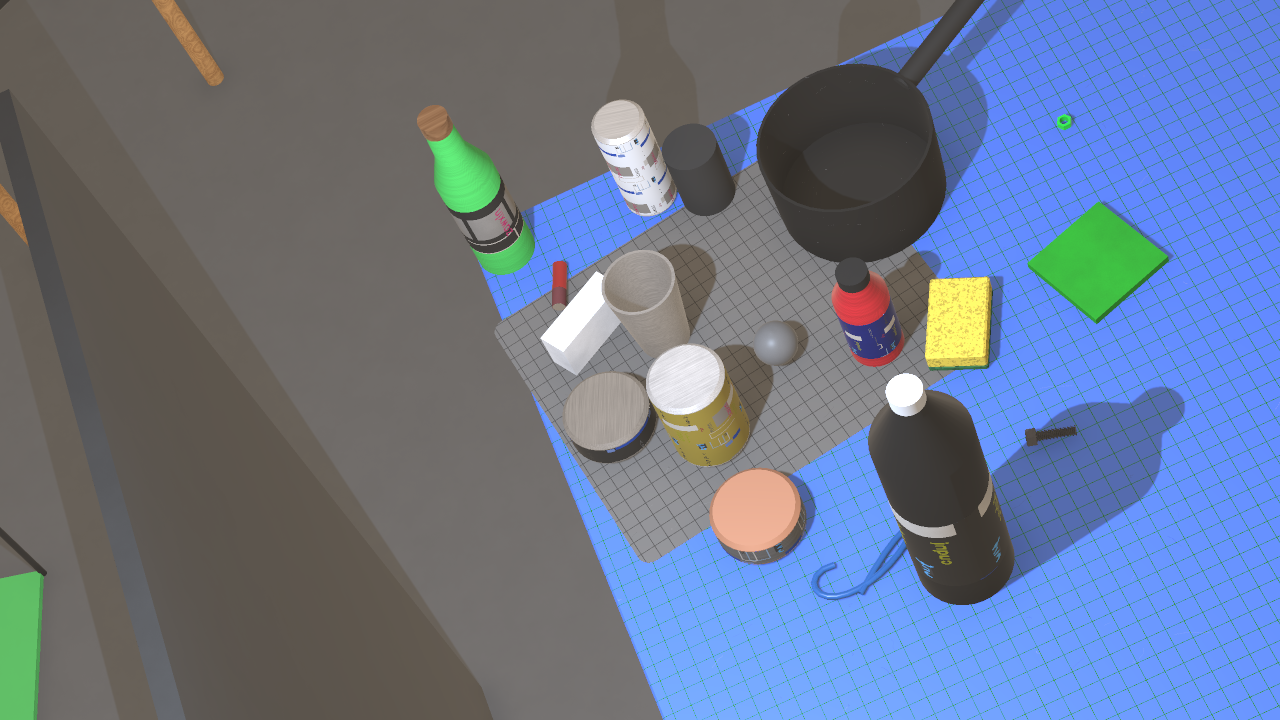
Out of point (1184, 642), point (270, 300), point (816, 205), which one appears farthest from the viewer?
point (270, 300)

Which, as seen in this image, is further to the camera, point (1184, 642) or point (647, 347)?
point (647, 347)

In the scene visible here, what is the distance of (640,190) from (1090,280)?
0.448 metres

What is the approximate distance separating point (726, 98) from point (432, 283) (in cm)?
50.3

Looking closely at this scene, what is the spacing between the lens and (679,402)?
2337 millimetres

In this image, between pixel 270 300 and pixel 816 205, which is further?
pixel 270 300

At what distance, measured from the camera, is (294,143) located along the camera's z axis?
3.938 m

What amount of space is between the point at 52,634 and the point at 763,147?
1567 millimetres

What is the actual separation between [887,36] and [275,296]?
967mm

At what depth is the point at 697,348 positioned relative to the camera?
2.361 m

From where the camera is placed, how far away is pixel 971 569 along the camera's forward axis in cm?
222.9

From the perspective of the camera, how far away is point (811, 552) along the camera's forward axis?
7.716 feet

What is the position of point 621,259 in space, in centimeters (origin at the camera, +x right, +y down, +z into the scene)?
(-1.7, -9.5, 244.5)

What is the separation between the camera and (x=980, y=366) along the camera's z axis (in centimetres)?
239.6

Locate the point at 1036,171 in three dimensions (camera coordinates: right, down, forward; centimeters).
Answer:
(38.1, -18.1, 249.4)

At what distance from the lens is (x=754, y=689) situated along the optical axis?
2.298 m

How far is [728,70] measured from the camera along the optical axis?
149.23 inches
